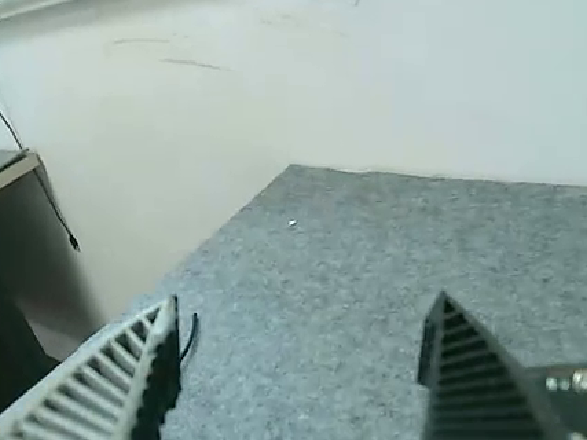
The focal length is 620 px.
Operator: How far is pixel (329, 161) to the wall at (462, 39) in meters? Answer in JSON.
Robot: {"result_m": 0.200}
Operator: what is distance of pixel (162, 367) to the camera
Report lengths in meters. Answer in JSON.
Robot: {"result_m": 0.108}
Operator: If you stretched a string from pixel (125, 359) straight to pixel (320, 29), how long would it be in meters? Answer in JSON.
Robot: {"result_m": 0.531}
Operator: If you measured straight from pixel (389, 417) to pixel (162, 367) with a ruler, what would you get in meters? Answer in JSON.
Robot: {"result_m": 0.294}
